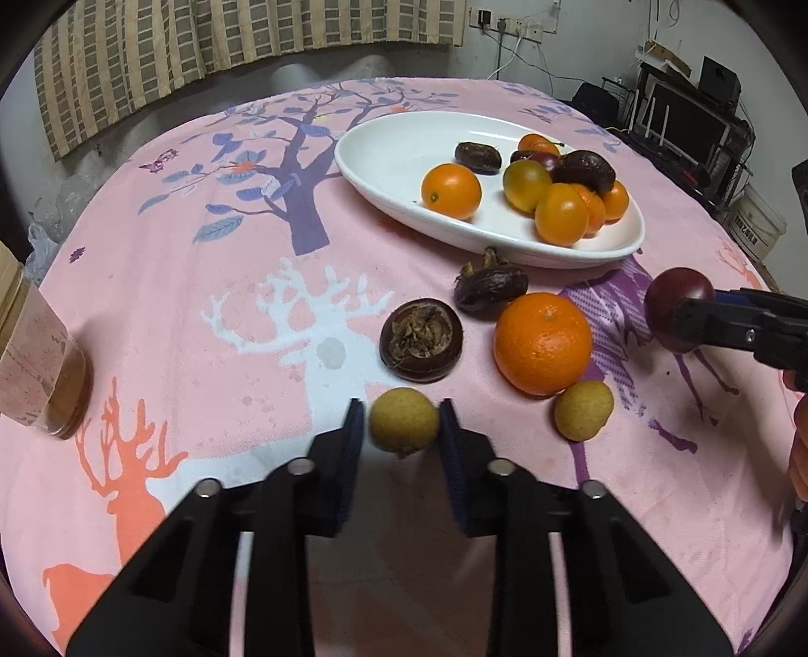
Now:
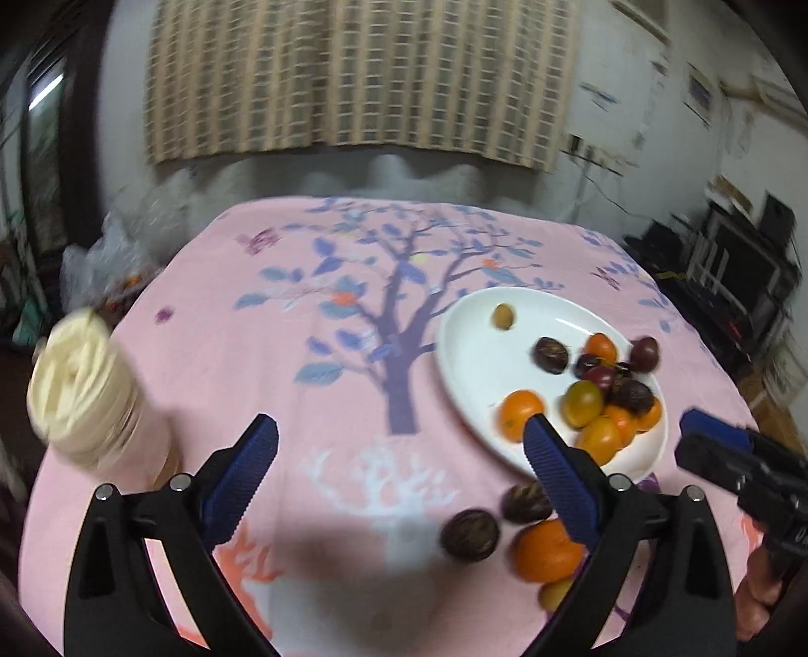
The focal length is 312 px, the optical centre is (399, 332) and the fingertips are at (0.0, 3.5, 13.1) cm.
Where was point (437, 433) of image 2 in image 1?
[352, 237]
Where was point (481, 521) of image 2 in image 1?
[425, 308]
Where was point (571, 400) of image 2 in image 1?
[511, 179]
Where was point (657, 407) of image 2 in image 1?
[621, 190]
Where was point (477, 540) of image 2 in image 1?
[427, 335]
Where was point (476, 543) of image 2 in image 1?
[426, 339]
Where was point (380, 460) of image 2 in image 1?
[286, 282]
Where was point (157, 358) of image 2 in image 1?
[68, 291]
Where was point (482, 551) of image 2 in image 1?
[439, 351]
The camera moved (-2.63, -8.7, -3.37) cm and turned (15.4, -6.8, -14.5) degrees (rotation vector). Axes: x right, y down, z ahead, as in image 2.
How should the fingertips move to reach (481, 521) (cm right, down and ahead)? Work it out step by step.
Same point in image 1: (425, 308)
Lens distortion: too large to triangulate
Estimated depth ~ 16.4 cm
Right of the camera ~ 5.1 cm
Down from the camera ~ 11.8 cm
From the fingertips = (right, down, depth) - fingertips = (5.1, 11.8, 16.4) - (0.0, 3.5, 13.1) = (5.1, 8.3, 3.3) cm
Between the fingers? no
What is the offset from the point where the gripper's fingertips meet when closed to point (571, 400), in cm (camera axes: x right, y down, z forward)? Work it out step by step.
Same point in image 1: (511, 179)
Lens distortion: too large to triangulate
Estimated depth ~ 23.1 cm
Right of the camera ~ 14.6 cm
Down from the camera ~ 5.7 cm
From the fingertips = (right, down, depth) - fingertips = (14.6, 5.7, 23.1) - (0.0, 3.5, 13.1) = (14.6, 2.2, 10.0) cm
Between the fingers? no
